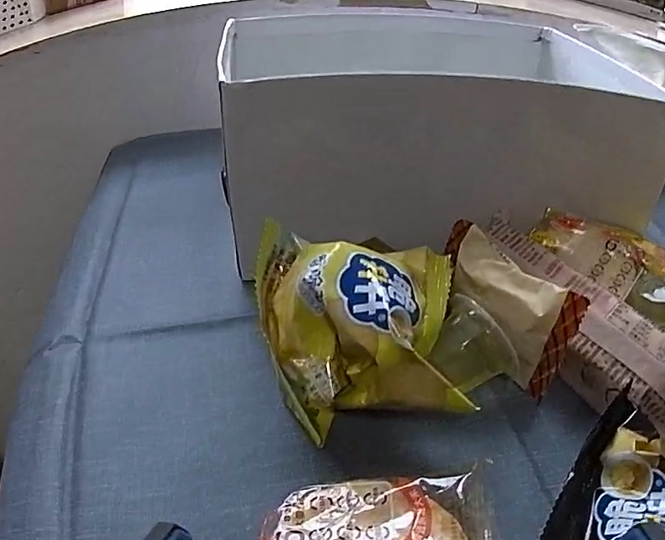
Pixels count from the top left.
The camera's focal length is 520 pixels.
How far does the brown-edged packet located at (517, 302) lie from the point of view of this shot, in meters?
0.22

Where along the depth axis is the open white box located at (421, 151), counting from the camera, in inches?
11

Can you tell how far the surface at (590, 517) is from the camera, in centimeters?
16

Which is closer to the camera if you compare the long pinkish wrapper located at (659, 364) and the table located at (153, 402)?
long pinkish wrapper

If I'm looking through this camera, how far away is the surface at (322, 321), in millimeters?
197

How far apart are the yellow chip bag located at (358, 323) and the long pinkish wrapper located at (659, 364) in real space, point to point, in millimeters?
140

